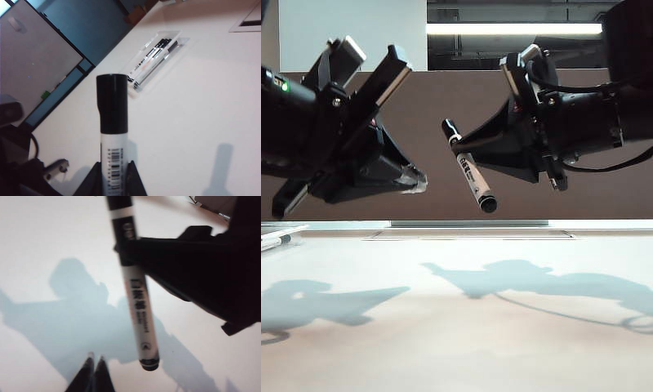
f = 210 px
If the end effector travels 20mm straight along where it's pointed, does it stop short of the marker near x=134, y=290?
A) No
B) Yes
B

To line the hand up with the marker near x=134, y=290, how far left or right, and how far up or down?
A) left 21mm; up 9mm
B) right 21mm; up 9mm
B

